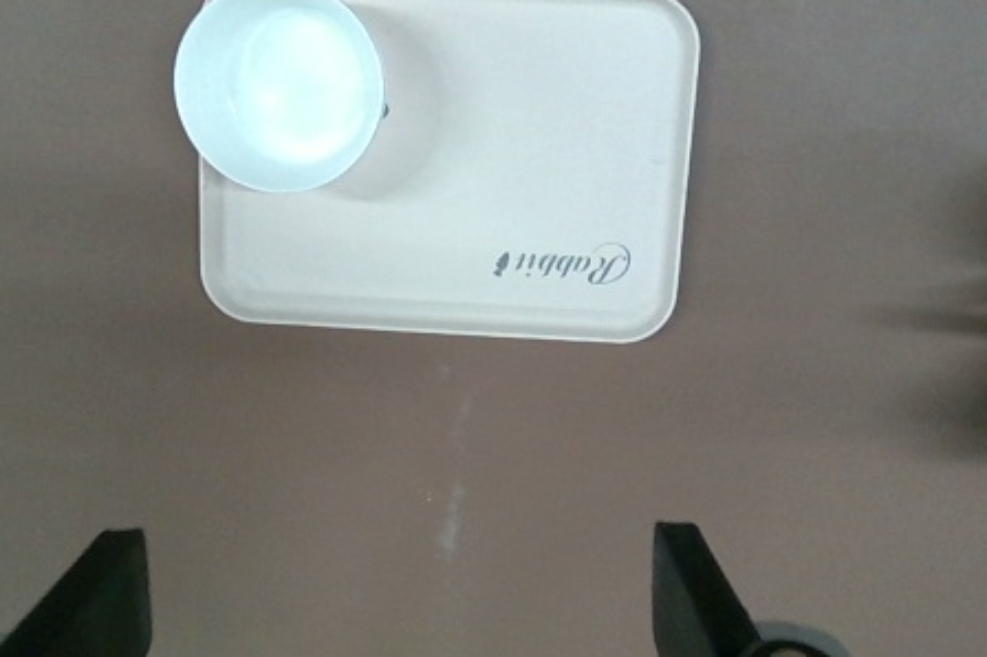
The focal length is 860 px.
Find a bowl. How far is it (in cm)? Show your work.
Position in the image: (278, 80)
Edge pixels: (175, 85), (384, 85)
Size in pixels = 384 − 175 = 209 px
Actual size ≈ 11.9 cm
Depth = focal length × actual size / size in pixels = 860 × 11.9 / 209 = 49.0 cm
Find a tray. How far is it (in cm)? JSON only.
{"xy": [584, 144], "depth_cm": 53.5}
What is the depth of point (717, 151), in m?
0.534
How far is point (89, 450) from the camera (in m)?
0.589
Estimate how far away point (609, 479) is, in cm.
57.7
